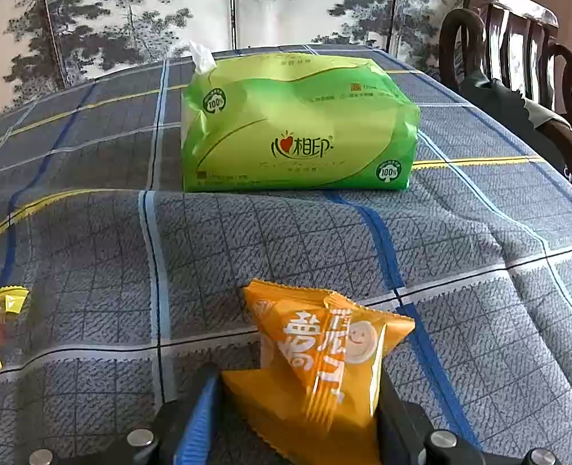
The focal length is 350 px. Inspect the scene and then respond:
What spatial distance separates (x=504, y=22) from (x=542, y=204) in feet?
3.866

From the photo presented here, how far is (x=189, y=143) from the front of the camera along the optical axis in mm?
179

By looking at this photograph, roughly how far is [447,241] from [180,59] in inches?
17.73

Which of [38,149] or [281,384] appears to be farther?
[38,149]

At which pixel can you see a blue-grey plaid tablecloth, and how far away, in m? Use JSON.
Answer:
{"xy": [525, 312], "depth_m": 0.140}

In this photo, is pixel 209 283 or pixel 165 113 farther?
pixel 165 113

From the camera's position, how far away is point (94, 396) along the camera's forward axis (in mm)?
105

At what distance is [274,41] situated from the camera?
93.7 centimetres

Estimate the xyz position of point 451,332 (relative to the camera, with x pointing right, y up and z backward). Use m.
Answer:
(0.071, -0.041, -0.133)

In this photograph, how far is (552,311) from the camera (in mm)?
140

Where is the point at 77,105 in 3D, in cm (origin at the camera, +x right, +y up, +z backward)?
(-24.8, 16.1, -34.8)

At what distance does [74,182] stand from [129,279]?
11.9cm

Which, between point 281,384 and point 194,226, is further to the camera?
point 194,226

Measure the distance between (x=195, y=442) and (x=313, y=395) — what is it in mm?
33

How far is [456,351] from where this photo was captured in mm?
127

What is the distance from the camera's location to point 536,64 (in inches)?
39.87

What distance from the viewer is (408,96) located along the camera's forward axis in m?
0.339

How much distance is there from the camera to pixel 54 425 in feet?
0.311
